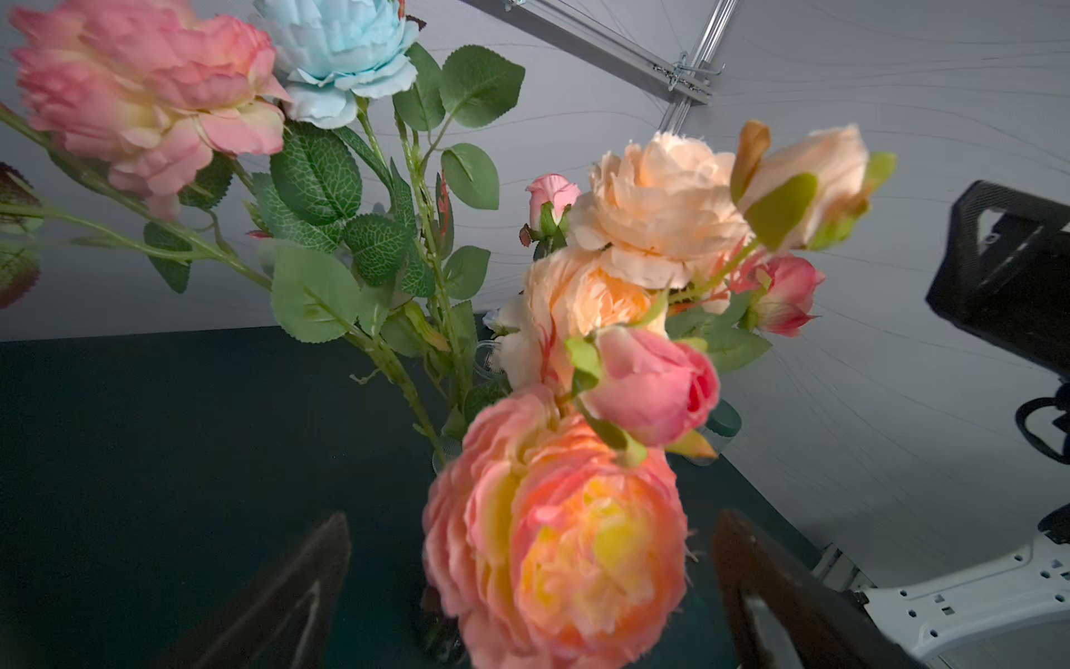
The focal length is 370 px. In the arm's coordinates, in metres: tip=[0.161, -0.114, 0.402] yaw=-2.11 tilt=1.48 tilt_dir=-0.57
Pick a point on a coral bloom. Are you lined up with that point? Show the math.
Coral bloom: at (146, 85)
Spot straight below the gripper: (481, 623)
Offset right in the image ≈ -0.140 m
Offset up in the image ≈ 0.080 m
Image right, in the arm's axes = (cos(yaw), sin(yaw)) = (cos(-2.11), sin(-2.11)) = (-0.513, -0.858)
Image up, in the arm's axes = (-sin(yaw), cos(yaw)) = (0.858, -0.513)
Move = offset right * image right + offset up * image up = -0.140 * (-0.513, -0.858) + 0.080 * (0.858, -0.513) = (0.140, 0.079) m
Target = tip + move = (0.161, -0.114) + (0.140, 0.079) = (0.301, -0.035) m
Length of the move = sqrt(0.140^2 + 0.079^2) = 0.161 m
Lined up (within 0.02 m)? 0.161 >= 0.02, so no
